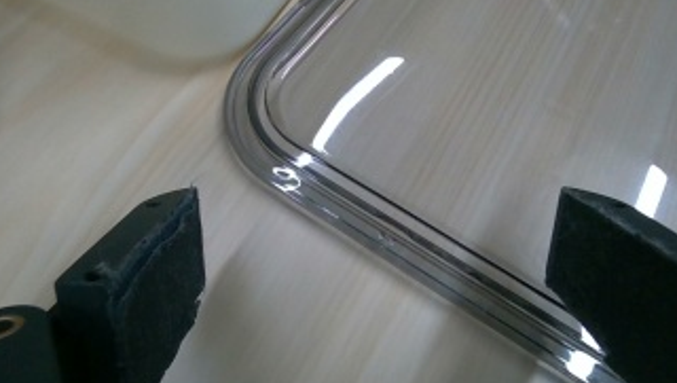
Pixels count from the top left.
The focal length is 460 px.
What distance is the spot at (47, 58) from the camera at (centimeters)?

About 13.6 cm.

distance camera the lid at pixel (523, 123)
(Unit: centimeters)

Estimated at 12.7 cm.

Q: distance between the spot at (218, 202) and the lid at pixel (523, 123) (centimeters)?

About 8.5 cm, straight-line.

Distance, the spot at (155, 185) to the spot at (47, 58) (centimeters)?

Looks like 5.8 cm.

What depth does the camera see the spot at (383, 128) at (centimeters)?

I'd say 12.7 cm.

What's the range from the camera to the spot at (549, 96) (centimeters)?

Estimated at 13.1 cm.

